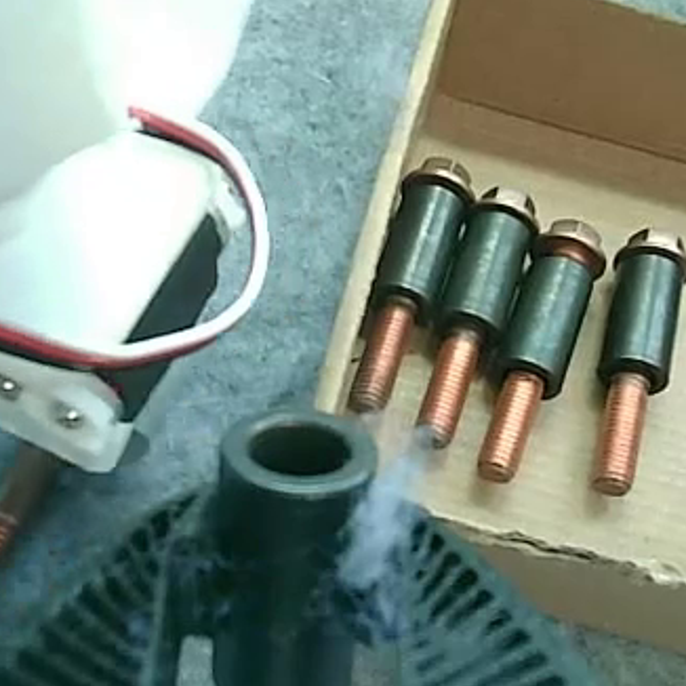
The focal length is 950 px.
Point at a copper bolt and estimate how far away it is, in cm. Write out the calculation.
Position in the image: (628, 390)
Edges: (610, 496), (632, 373)
Span in the image = sqrt((632 - 610)^2 + (496 - 373)^2) = 125 px
Real span: about 3.2 cm
Distance = focal length * real span / span in the image = 950 * 3.2 / 125 = 24.3 cm
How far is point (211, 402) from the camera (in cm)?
23.3
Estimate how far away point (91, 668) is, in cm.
9.2
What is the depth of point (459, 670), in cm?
9.3
